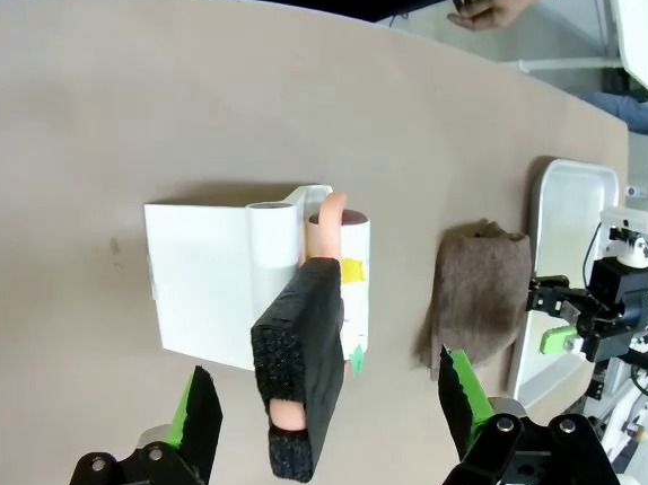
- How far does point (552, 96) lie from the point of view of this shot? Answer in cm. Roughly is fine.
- 48 centimetres or so.
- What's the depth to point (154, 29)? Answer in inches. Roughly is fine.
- Maybe 9 inches.
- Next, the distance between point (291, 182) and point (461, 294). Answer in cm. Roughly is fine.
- The distance is about 22 centimetres.
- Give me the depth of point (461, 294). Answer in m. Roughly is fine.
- Around 0.40 metres.
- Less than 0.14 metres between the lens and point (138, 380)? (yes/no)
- No.
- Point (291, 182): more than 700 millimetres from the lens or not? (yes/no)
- No.
